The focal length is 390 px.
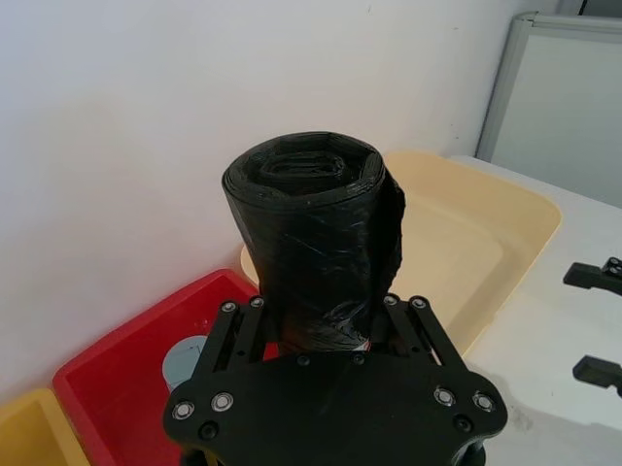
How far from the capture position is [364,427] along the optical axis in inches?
3.61

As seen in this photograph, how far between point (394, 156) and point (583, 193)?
0.475m

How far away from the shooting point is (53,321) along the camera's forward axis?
1.024 ft

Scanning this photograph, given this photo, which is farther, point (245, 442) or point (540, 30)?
point (540, 30)

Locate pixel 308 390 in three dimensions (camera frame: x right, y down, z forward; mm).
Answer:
(-1, 41, 102)

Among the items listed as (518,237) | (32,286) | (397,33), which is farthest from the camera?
(518,237)

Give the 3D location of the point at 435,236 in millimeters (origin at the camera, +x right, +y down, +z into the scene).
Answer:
(177, -2, 547)

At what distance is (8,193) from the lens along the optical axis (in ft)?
0.832

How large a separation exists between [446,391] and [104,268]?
1.015 feet

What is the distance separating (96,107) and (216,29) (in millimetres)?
116

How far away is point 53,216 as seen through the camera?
0.280 meters

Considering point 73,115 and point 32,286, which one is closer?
point 73,115

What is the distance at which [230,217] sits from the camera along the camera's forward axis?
0.406 metres

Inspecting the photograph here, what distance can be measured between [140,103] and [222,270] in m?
0.182

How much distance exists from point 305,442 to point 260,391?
0.063ft

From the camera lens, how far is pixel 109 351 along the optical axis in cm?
33.7

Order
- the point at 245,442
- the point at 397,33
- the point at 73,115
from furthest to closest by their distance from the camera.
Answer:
the point at 397,33 → the point at 73,115 → the point at 245,442

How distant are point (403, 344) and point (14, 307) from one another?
0.979 ft

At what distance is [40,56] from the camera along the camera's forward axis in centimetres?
23.7

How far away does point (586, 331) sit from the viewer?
0.422 m

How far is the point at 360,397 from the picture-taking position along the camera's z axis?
3.91 inches

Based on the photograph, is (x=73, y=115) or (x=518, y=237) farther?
(x=518, y=237)

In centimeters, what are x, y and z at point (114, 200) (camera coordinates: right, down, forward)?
(-15.9, -3.0, 30.8)
